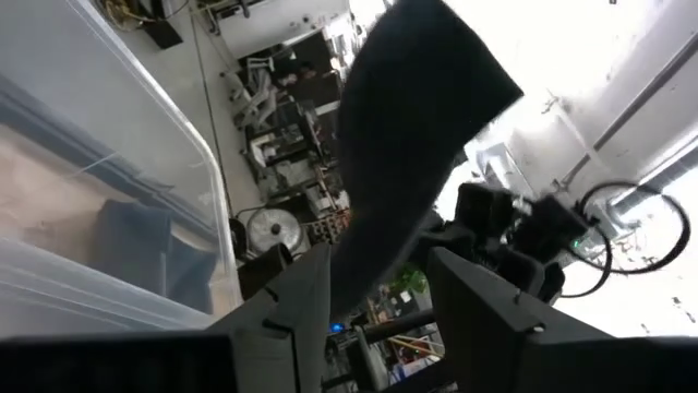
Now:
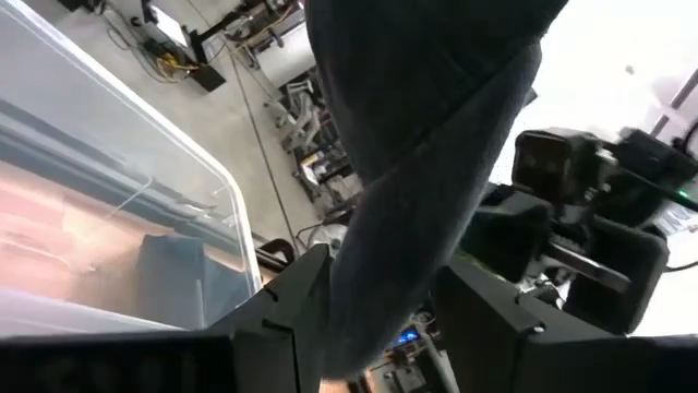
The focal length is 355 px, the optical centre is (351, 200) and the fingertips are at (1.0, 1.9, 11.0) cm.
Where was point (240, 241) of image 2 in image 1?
[217, 221]
